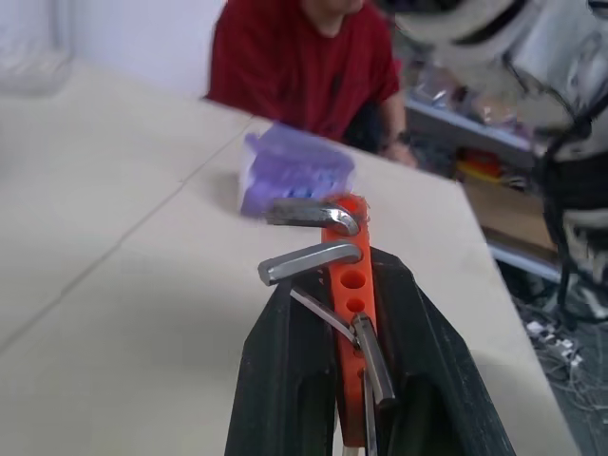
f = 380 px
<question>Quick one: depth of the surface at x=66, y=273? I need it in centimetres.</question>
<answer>Approximately 27.2 cm.</answer>
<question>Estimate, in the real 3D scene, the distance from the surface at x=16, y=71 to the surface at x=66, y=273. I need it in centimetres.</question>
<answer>Estimated: 33.6 cm.</answer>
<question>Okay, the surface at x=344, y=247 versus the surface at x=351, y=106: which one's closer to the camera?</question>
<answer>Pretty sure it's the surface at x=344, y=247.</answer>
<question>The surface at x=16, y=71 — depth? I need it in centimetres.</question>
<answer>Maybe 44.9 cm.</answer>
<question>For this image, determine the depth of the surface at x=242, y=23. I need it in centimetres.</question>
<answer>Somewhere near 83.4 cm.</answer>
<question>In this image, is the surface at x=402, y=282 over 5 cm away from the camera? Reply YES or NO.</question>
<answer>YES</answer>
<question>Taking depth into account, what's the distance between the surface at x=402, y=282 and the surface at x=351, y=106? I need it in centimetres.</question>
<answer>I get 89.1 cm.</answer>
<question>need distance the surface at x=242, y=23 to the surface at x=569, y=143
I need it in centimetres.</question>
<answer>Straight line: 80.7 cm.</answer>
